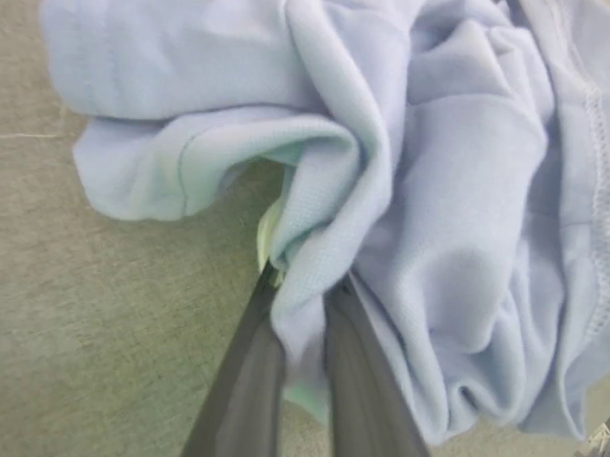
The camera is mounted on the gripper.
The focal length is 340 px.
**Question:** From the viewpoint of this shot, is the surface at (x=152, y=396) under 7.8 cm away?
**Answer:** no

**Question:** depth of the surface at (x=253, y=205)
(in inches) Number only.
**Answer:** 5.7

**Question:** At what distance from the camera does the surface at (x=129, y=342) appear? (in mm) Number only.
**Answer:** 123

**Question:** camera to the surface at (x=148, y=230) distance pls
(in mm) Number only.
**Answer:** 128

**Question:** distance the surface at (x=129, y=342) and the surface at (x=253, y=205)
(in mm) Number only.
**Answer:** 73

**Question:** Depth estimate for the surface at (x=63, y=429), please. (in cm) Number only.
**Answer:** 11.3

